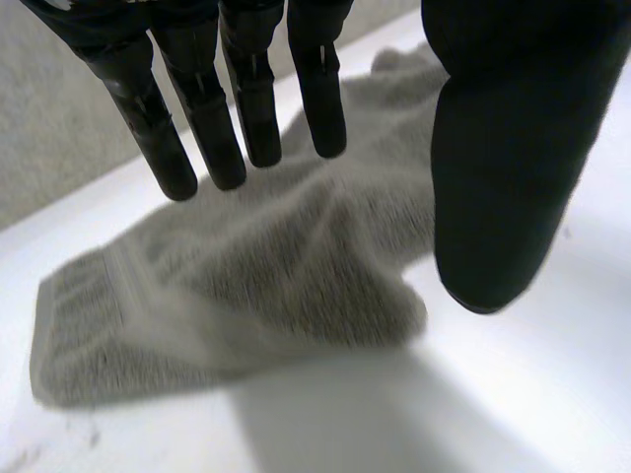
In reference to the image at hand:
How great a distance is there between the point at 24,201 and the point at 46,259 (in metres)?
0.267

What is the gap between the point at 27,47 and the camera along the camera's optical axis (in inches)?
22.88

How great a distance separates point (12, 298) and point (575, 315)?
1.700 ft

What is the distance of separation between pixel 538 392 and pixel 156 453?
22.3 cm

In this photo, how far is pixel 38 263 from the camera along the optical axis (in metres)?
0.464

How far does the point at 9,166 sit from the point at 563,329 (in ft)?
2.553

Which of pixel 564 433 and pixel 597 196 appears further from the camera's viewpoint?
pixel 597 196

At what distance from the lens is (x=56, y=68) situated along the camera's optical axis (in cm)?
60.6

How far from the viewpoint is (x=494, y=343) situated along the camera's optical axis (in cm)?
23.5

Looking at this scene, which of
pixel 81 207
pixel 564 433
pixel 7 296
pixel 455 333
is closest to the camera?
pixel 564 433

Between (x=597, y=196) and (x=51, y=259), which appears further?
(x=51, y=259)

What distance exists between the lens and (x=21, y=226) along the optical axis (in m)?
0.636

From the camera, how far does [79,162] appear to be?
669 millimetres

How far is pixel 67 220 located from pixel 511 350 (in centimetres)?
59.5

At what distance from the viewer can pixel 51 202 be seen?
67.1 centimetres

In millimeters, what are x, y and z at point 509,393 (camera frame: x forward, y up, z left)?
(213, -85, -107)

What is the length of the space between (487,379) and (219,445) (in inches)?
6.31

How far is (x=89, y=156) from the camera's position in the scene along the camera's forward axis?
2.207 ft

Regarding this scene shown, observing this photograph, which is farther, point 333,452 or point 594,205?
point 594,205

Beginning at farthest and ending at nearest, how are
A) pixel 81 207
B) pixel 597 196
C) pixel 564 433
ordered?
pixel 81 207 > pixel 597 196 > pixel 564 433

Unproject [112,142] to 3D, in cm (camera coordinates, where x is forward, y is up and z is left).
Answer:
(68.2, 17.3, 36.1)

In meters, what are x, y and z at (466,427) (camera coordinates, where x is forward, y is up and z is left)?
(0.205, -0.100, -0.080)

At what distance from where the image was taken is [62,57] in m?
0.605
